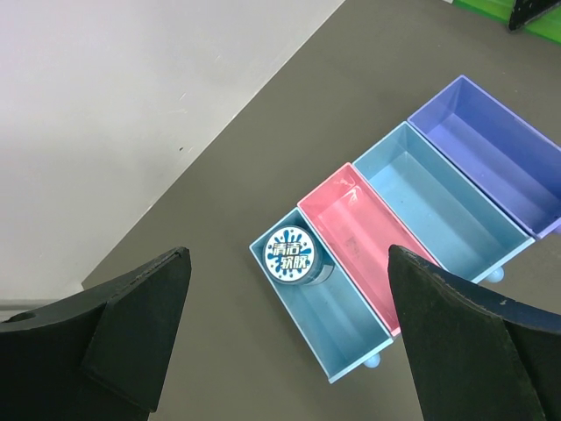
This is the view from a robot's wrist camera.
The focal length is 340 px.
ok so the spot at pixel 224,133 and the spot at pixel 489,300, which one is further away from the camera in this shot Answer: The spot at pixel 224,133.
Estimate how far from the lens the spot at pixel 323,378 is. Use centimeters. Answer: Approx. 40.0 cm.
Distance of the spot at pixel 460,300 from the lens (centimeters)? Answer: Approx. 8.6 cm.
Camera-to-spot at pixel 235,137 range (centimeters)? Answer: Approx. 52.7 cm.
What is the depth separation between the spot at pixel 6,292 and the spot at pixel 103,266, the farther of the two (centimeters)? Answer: Approx. 8.0 cm.
